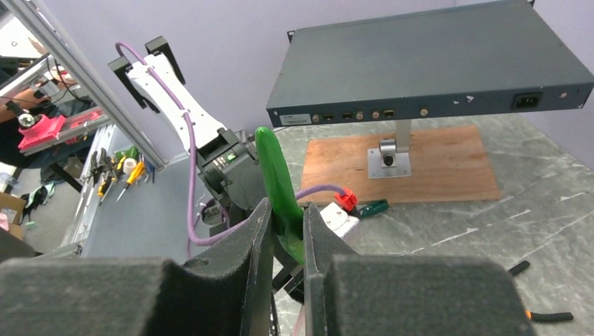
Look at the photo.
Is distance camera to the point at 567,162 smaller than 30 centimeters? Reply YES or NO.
NO
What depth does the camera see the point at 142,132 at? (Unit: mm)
Seen from the camera, the point at 142,132 lies at a depth of 904 millimeters.
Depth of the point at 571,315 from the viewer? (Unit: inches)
The point at 571,315 appears at a camera distance of 18.5 inches.
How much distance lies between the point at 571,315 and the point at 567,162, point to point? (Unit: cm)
The distance from the point at 571,315 to the point at 567,162 is 33.6 centimeters.
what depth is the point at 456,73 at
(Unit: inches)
Along the camera's viewing axis, the point at 456,73 is 17.4 inches out.
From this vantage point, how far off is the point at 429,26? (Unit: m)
The camera is separated from the point at 429,26 by 0.555 meters.
